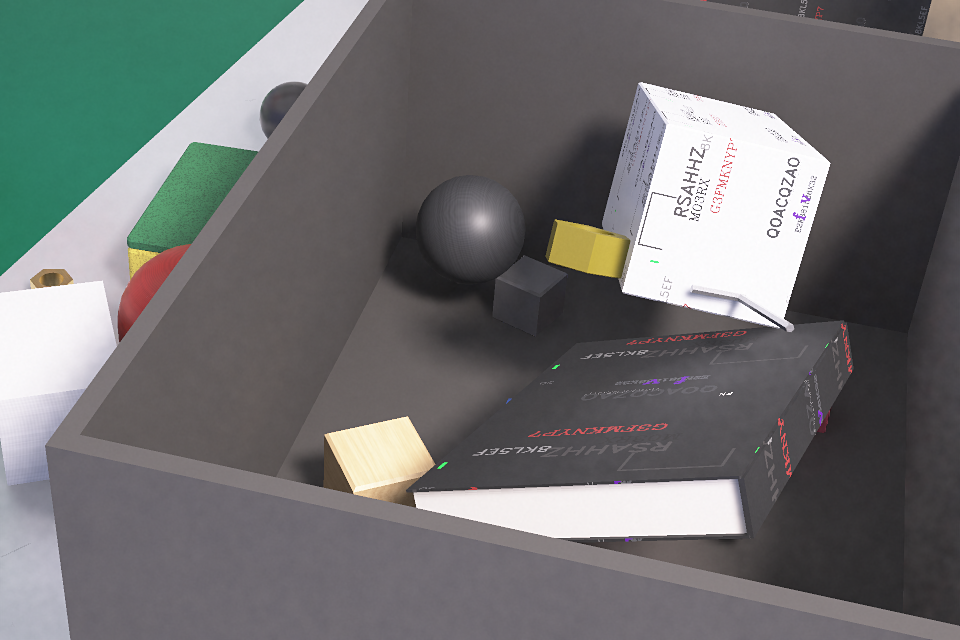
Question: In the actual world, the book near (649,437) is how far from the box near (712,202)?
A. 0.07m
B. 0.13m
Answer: B.

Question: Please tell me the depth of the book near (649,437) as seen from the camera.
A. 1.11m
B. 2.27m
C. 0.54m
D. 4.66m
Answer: C.

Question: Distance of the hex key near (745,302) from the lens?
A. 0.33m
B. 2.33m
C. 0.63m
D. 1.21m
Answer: C.

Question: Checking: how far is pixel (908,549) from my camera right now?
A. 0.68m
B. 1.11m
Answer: A.

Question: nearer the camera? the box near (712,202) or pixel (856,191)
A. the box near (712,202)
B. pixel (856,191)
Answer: A.

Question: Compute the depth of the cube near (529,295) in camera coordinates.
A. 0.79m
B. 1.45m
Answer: A.

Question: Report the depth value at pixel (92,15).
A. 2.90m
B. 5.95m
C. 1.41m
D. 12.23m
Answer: A.

